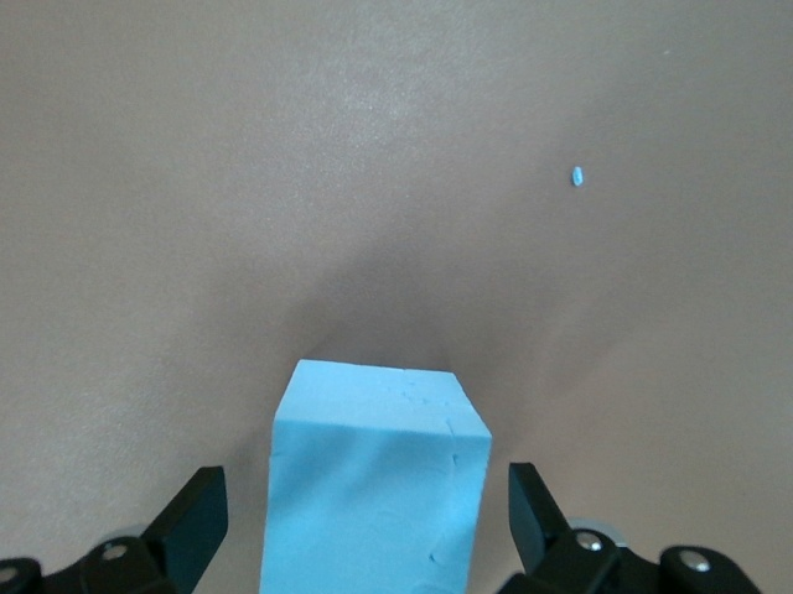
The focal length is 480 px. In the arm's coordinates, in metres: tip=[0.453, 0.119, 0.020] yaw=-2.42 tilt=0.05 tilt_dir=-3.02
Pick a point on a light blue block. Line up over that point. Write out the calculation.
Light blue block: at (381, 451)
Spot straight below the gripper: (367, 473)
Gap right in the picture ≈ 0.003 m
Gap up in the picture ≈ 0.024 m
Picture right, in the arm's axes = (cos(yaw), sin(yaw)) = (cos(-2.42), sin(-2.42)) = (-0.751, -0.661)
Picture up, in the arm's axes = (-sin(yaw), cos(yaw)) = (0.661, -0.751)
Move = gap right × picture right + gap up × picture up = 0.003 × (-0.751, -0.661) + 0.024 × (0.661, -0.751) = (0.014, -0.020) m
Target = tip + move = (0.453, 0.119) + (0.014, -0.020) = (0.467, 0.099) m
Length of the move = √(0.014² + (-0.020)²) = 0.024 m
Lined up already (within 0.02 m)? 0.024 ≥ 0.02, so no
